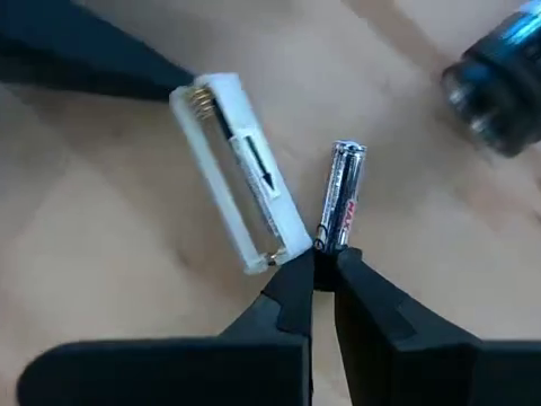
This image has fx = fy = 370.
the surface at 317,343 camera distance (centimetres): 12
est. distance the surface at 244,58 to the surface at 291,153 (centimetres): 3
est. distance the surface at 186,165 to the surface at 283,99 (centimetres): 4
depth at the surface at 291,153 (centimetres): 11
3D distance between the surface at 327,19 and the surface at 317,343 (centimetres): 10
